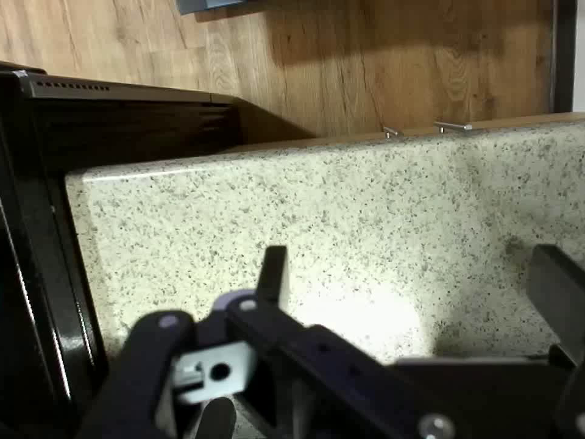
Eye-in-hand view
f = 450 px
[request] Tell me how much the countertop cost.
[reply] I can't tell the countertop's cost from a photo.
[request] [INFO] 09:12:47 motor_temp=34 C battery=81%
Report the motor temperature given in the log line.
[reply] 34 C
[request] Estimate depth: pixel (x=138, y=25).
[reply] around 51.2 inches
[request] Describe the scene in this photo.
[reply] A camera looks down on a pale countertop with dark flecks, with black gripper parts along the bottom and right of the view. A black appliance with a vented metal strip stands at the left. Wood-look flooring shows at the top, and metal handles stick out from the front of the counter.
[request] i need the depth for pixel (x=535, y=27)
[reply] around 45.8 inches
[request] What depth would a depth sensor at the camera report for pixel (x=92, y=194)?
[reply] around 19.5 inches
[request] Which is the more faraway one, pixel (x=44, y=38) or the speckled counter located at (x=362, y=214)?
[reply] pixel (x=44, y=38)
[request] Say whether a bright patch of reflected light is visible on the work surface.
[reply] Yes, there is a bright patch of reflected light on it.
